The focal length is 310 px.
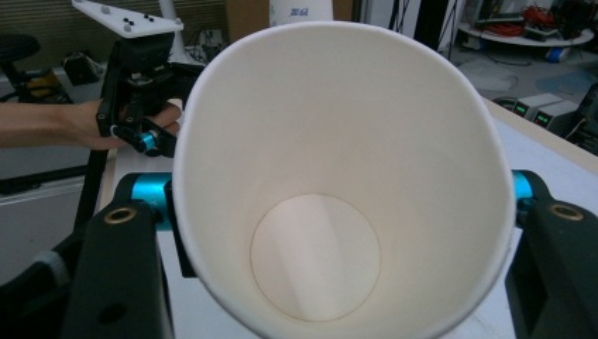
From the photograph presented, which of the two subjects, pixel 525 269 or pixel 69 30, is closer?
pixel 525 269

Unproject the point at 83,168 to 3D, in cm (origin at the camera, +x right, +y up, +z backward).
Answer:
(-97.3, 0.0, -137.7)

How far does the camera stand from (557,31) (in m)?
2.13

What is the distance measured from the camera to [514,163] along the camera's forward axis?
35.4 cm

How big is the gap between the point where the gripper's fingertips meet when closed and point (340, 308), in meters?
0.04

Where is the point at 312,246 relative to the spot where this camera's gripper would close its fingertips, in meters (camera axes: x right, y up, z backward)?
(-0.004, -0.022, -0.002)

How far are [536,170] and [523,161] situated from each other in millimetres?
16

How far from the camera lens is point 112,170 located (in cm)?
37.0

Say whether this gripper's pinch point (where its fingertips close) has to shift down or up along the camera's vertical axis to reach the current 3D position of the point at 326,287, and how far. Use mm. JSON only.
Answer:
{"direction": "down", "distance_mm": 35}

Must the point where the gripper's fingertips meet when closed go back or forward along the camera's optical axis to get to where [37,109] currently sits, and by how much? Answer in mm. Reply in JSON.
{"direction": "forward", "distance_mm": 210}

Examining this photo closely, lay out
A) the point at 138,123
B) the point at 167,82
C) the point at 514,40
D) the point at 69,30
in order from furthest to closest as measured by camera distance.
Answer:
the point at 514,40, the point at 69,30, the point at 167,82, the point at 138,123

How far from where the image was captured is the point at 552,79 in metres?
2.03

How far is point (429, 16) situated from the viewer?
1.22 metres

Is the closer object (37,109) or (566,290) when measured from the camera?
(566,290)

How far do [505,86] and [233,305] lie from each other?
2404 millimetres

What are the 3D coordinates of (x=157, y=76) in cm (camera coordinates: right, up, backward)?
(-14.7, 9.5, -31.6)

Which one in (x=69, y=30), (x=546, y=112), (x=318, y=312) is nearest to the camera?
(x=318, y=312)

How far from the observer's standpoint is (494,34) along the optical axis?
229.3 centimetres

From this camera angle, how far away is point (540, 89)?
192.9 centimetres

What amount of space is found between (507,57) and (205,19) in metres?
2.28

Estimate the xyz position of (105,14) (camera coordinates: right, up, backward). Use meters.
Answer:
(-0.171, 0.136, -0.269)

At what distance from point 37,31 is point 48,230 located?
4.017ft

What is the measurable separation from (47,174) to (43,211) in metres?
0.22

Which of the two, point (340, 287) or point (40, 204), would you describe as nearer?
point (340, 287)

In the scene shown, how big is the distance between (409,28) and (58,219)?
5.266 ft

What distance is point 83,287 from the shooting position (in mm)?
50

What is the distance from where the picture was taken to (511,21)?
88.47 inches
